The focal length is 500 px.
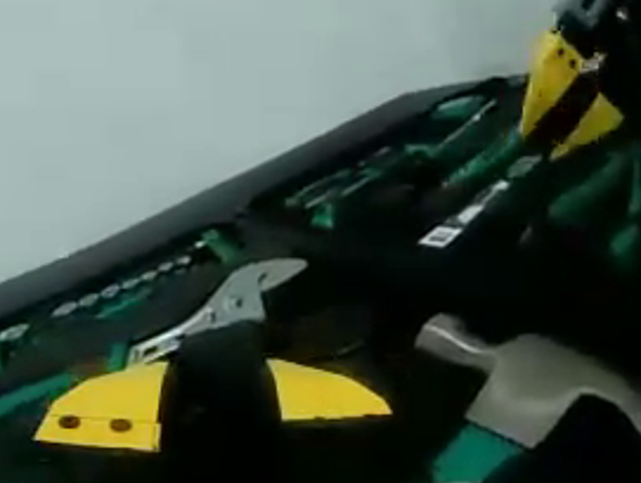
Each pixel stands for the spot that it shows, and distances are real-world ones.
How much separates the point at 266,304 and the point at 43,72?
0.47 metres

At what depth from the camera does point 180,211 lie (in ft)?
1.75

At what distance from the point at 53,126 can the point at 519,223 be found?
0.52m

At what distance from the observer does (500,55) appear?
0.94 m

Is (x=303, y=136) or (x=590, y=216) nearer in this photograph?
(x=590, y=216)

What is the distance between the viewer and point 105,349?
0.22 meters

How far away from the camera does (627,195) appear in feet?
0.64

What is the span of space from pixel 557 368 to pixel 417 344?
5.0 cm

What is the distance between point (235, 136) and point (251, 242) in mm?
384

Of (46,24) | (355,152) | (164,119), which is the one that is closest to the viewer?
(355,152)

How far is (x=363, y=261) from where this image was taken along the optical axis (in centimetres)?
23.4

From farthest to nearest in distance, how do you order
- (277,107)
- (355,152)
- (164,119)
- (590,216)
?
1. (277,107)
2. (164,119)
3. (355,152)
4. (590,216)

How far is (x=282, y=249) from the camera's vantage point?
0.28 m

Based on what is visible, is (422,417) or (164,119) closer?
(422,417)

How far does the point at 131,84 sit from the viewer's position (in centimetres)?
56.6

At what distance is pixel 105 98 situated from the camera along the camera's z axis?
552 millimetres

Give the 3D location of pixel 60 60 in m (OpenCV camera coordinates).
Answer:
(-0.308, -0.210, 0.511)

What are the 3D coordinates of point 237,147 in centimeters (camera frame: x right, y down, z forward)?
(-11.1, -12.5, 65.9)

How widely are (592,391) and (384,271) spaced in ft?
0.39

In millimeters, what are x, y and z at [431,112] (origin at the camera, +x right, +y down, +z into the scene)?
(108, -118, 459)

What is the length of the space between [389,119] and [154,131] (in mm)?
291

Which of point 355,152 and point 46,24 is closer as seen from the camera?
point 355,152

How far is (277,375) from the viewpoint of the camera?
10.7 centimetres
